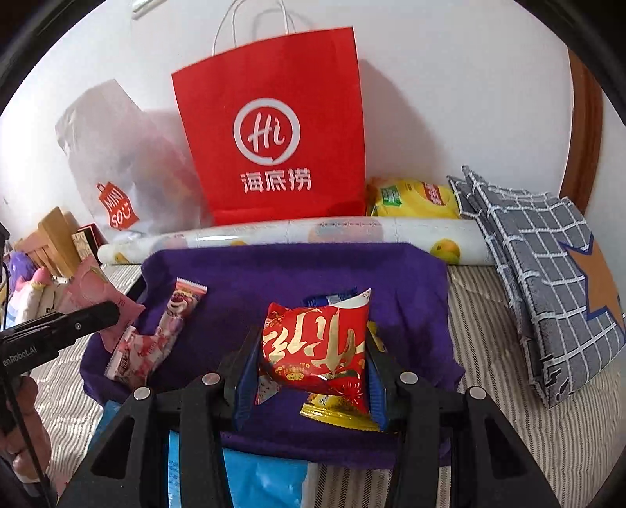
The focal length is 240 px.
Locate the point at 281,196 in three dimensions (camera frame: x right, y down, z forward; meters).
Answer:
(-0.037, -0.098, 0.303)

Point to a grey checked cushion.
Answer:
[548,274]

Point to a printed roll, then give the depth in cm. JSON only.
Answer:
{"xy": [313, 235], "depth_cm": 27.0}

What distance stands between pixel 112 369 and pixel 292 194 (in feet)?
0.979

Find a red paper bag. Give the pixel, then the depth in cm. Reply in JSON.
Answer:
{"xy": [274, 129], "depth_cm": 24.3}

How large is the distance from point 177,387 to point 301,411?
11.6cm

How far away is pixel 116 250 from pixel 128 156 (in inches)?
6.85

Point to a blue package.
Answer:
(266, 481)

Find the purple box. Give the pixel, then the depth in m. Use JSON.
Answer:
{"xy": [274, 274], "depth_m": 0.277}

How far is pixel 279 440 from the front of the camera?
0.143 m

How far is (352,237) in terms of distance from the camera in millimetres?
262

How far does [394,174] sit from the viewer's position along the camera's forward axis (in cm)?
36.2

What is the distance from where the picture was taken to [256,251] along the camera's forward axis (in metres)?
0.278

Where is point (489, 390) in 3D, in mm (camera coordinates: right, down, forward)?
(155, 102, 145)

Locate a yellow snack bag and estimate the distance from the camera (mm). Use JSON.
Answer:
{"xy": [415, 199], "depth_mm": 308}

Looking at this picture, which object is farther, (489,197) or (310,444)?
(489,197)

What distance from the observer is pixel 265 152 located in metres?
0.265

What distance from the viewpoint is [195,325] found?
0.765 ft

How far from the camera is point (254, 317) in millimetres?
235

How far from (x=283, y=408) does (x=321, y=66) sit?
317mm

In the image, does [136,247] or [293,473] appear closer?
[293,473]

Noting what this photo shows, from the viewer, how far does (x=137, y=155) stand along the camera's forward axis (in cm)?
25.6

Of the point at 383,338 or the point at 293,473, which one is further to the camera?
the point at 383,338
